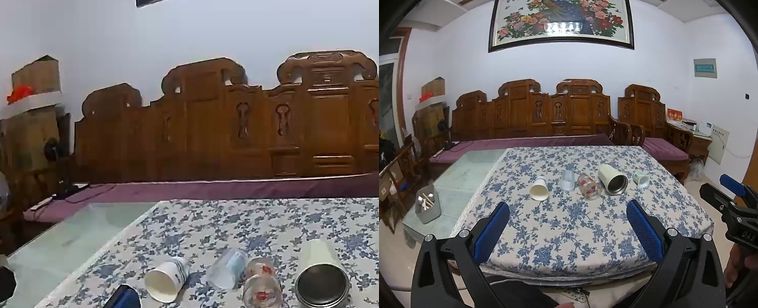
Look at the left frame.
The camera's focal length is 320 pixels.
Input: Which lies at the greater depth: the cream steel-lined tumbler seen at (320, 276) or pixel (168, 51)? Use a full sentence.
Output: Of the cream steel-lined tumbler seen at (320, 276) and pixel (168, 51), the one farther from the camera is pixel (168, 51).
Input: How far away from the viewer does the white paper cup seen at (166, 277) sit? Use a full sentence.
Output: In camera coordinates, the white paper cup seen at (166, 277) has a depth of 0.55 metres.
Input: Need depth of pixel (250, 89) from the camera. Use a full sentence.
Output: Along the camera's viewing axis, pixel (250, 89) is 1.69 metres out.
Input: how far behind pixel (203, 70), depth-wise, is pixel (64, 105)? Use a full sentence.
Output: The difference in camera distance, pixel (64, 105) minus pixel (203, 70), is 0.61 metres.
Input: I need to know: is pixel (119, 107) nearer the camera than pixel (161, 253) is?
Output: nope
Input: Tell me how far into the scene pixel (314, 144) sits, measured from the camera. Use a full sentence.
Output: The distance between the lens and pixel (314, 144) is 1.52 metres.
